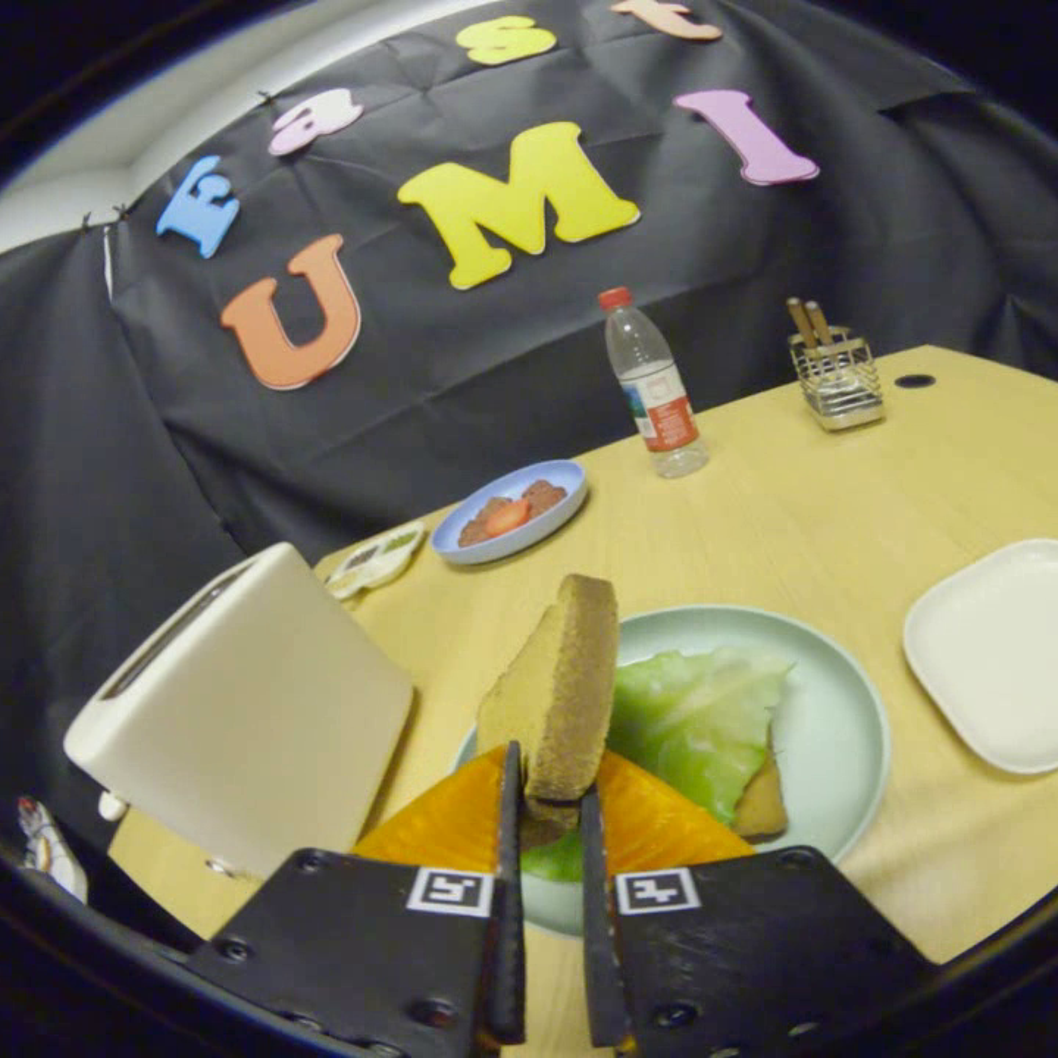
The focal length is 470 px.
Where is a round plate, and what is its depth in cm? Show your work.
Position in the image: (562, 472)
Opposite edges: (435, 549), (585, 479)
Apparent size = √((585 - 435)² + (549 - 479)²) = 166 px
Real size ≈ 20.9 cm
Distance = focal length × real size / apparent size = 470 × 20.9 / 166 = 59.2 cm
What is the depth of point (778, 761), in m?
0.172
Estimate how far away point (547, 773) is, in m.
0.102
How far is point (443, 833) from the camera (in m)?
0.084
